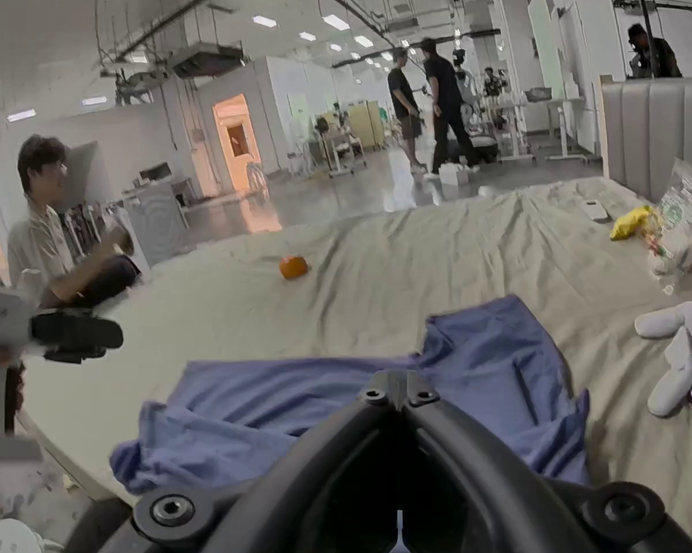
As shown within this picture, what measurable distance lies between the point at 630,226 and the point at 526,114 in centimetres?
519.4

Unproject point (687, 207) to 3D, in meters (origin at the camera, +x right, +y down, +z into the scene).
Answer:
(0.553, -0.093, 0.324)

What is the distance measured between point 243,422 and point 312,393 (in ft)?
0.382

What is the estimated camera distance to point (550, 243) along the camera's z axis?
2.127 feet

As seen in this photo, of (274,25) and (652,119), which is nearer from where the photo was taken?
(652,119)

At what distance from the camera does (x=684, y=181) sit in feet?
1.103

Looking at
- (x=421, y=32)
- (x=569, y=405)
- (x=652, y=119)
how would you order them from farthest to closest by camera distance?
(x=421, y=32) > (x=652, y=119) > (x=569, y=405)

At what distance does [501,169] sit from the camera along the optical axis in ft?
10.890

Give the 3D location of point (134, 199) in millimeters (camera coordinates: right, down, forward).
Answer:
(-1886, -602, 2496)

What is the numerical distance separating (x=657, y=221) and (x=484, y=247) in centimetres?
40.1

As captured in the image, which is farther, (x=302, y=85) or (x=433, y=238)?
(x=302, y=85)

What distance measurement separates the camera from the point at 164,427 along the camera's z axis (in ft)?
1.520

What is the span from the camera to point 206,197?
7.546 m

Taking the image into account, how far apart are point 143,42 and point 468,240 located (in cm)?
707.8

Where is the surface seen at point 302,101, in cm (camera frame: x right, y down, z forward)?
(-117.5, -413.1, 712.8)

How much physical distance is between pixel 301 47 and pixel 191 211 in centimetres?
483.5

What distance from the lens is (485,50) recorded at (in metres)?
5.642

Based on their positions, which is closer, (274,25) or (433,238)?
(433,238)

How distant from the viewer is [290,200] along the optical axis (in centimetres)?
491.2

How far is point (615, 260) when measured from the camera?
501 millimetres

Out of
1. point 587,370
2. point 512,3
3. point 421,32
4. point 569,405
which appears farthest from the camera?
point 421,32

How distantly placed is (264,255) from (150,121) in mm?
8151

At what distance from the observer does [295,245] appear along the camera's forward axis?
113.9 centimetres
